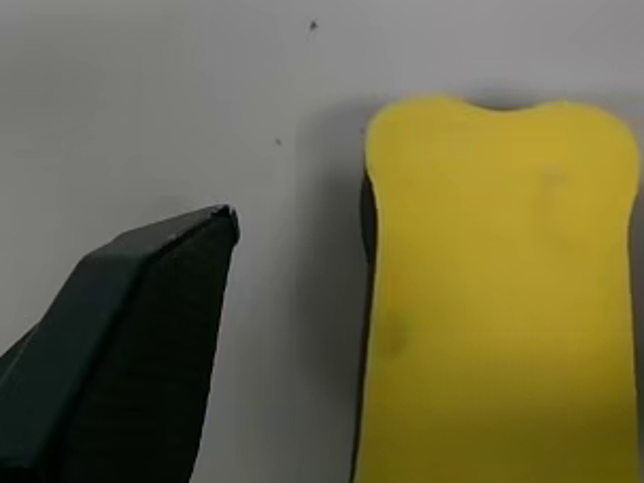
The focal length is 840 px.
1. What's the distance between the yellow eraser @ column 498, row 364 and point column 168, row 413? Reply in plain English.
Approximately 39 mm.
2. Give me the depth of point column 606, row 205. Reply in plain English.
Estimated at 105 mm.
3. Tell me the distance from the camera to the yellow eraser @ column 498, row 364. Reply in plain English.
Close to 99 mm.
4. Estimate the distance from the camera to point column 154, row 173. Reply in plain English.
Roughly 131 mm.
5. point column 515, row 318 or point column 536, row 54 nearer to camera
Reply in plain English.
Point column 515, row 318 is nearer the lens.
